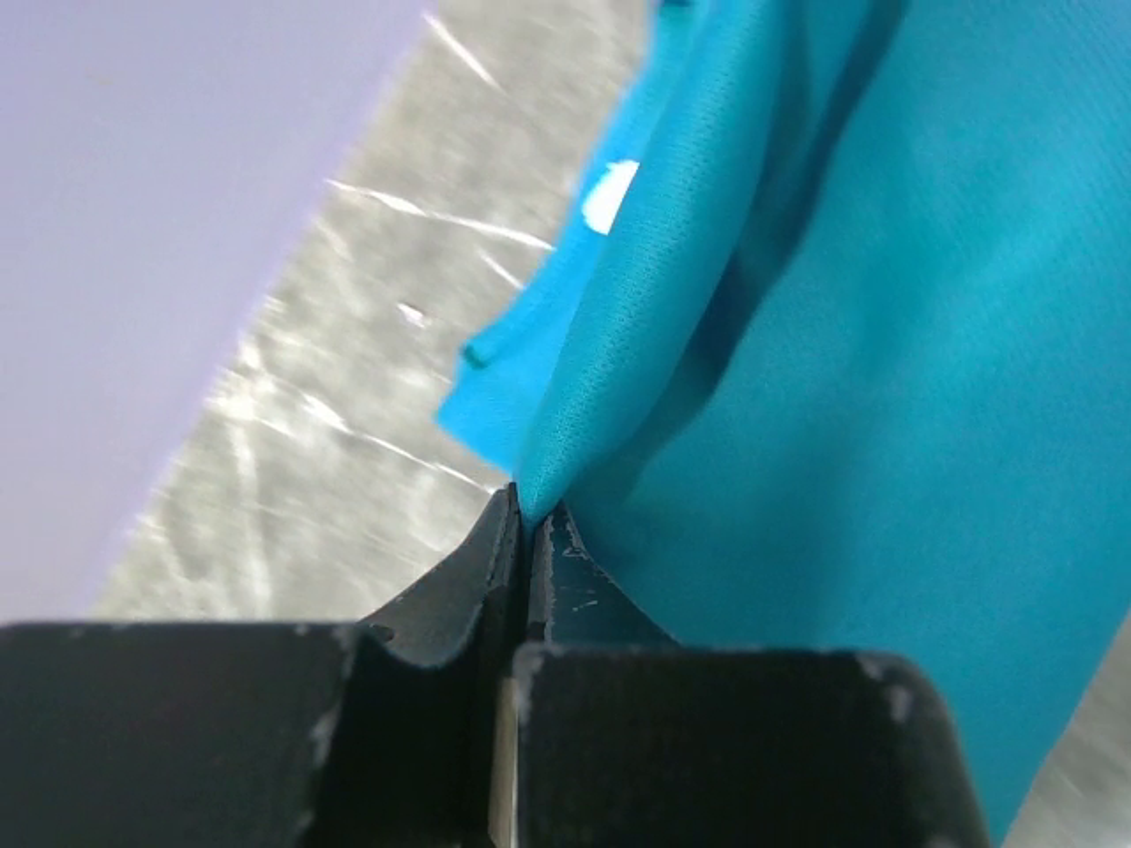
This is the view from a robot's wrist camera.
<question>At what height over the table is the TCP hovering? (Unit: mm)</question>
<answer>The tool tip's height over the table is 91 millimetres.</answer>
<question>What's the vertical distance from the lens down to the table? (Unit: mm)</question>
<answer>The camera is 224 millimetres above the table.</answer>
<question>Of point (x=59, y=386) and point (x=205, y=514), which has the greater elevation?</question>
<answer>The one that's higher is point (x=59, y=386).</answer>
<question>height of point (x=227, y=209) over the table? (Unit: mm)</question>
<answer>Relative to the table, the height of point (x=227, y=209) is 33 millimetres.</answer>
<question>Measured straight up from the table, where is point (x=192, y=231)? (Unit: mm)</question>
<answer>Measured up from the table, point (x=192, y=231) is at 42 millimetres.</answer>
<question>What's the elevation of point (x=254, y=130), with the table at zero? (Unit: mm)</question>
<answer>Point (x=254, y=130) is 41 millimetres above the table.</answer>
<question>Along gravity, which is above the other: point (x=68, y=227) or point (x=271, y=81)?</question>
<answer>The one that's higher is point (x=68, y=227).</answer>
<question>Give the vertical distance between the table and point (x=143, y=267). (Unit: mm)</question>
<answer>Relative to the table, the height of point (x=143, y=267) is 53 millimetres.</answer>
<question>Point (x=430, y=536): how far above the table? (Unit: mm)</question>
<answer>Relative to the table, the height of point (x=430, y=536) is 0 millimetres.</answer>
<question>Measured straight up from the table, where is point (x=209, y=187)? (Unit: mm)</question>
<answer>Point (x=209, y=187) is 45 millimetres above the table.</answer>
